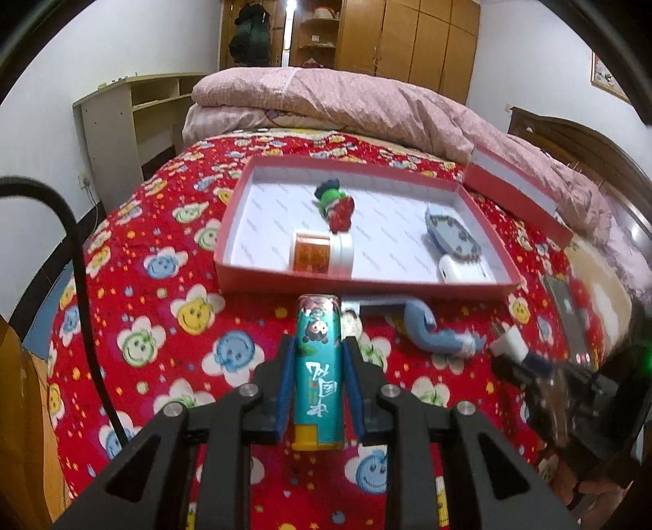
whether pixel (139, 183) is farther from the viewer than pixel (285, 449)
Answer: yes
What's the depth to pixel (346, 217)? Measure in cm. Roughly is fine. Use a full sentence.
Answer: Pixel (346, 217) has a depth from the camera of 22 cm.
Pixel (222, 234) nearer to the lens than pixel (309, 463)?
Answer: no
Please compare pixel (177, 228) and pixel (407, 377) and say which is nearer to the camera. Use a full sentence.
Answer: Of pixel (177, 228) and pixel (407, 377), the camera is closer to pixel (407, 377).
